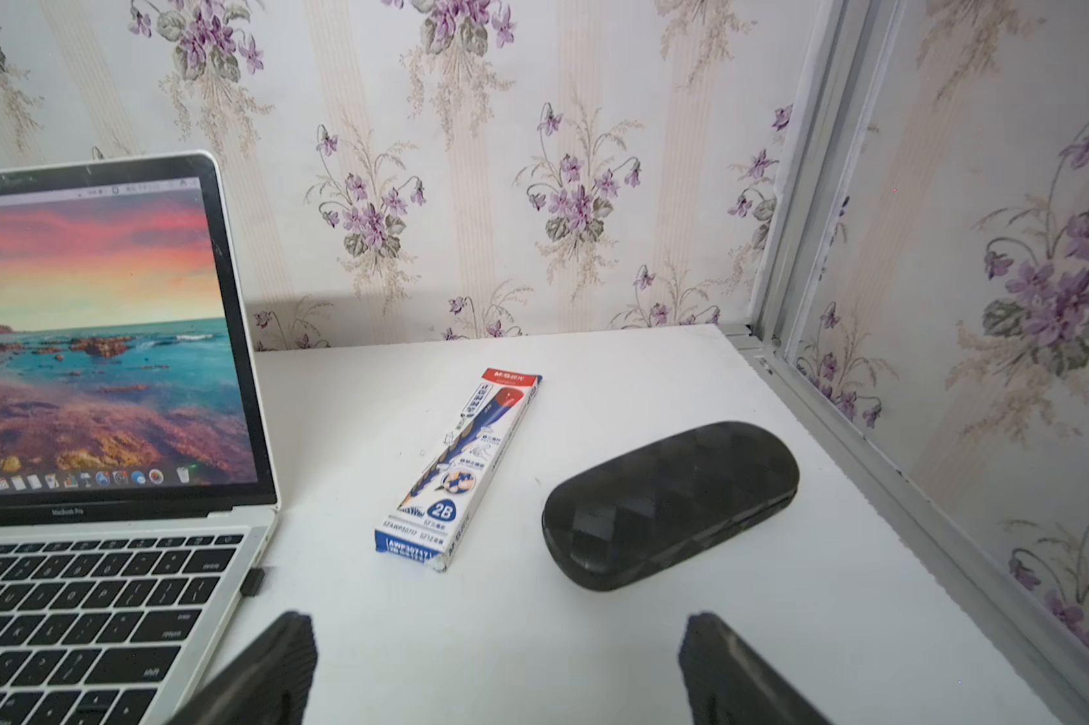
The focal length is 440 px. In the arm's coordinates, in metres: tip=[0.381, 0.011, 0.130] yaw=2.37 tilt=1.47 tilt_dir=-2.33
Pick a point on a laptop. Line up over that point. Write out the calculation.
Laptop: pixel (31, 606)
Going straight down, the gripper lands: below the image
Offset right in the image ≈ -0.267 m
Offset up in the image ≈ 0.088 m
Image right, in the arm's axes = (cos(yaw), sin(yaw)) = (cos(2.37), sin(2.37)) = (-0.717, 0.697)
Image up, in the arm's axes = (-sin(yaw), cos(yaw)) = (-0.697, -0.717)
Move = offset right × image right + offset up × image up = -0.267 × (-0.717, 0.697) + 0.088 × (-0.697, -0.717) = (0.130, -0.249) m
Target = tip + move = (0.381, 0.011) + (0.130, -0.249) = (0.511, -0.238) m
Distance to move = √(0.130² + (-0.249)²) = 0.281 m
Already lined up (within 0.02 m)? 0.281 ≥ 0.02, so no
